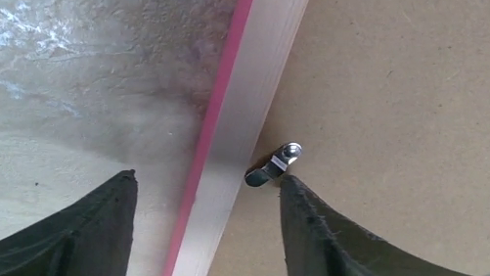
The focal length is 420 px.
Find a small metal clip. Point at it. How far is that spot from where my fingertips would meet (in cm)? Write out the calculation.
Where the fingertips would meet: pixel (208, 181), depth ≈ 14.8 cm
Small metal clip: pixel (269, 167), depth ≈ 15.6 cm
Ahead = object depth - fingertip depth = 15.6 - 14.8 = 0.8 cm
Right of the fingertips ≈ 2.2 cm
Down from the fingertips ≈ -0.4 cm
Straight-line distance = sqrt(ahead^2 + right^2 + down^2) = sqrt(0.8^2 + 2.2^2 + (-0.4)^2) = 2.4 cm
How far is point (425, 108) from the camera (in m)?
0.149
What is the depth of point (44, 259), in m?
0.075
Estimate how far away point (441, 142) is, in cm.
16.0
